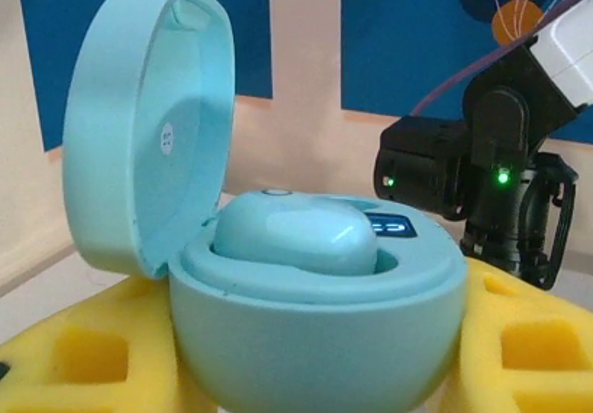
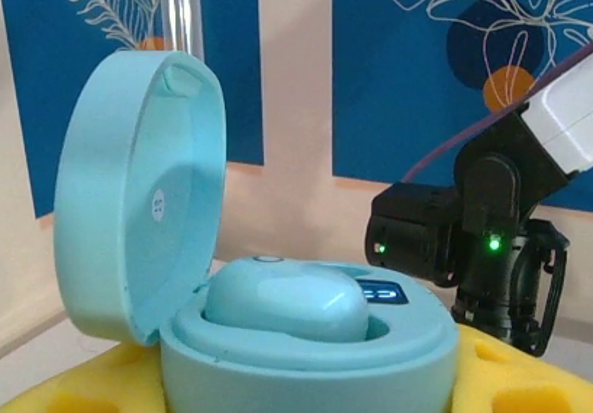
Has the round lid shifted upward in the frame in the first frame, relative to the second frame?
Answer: Yes.
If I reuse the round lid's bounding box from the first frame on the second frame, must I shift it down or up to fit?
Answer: Down.
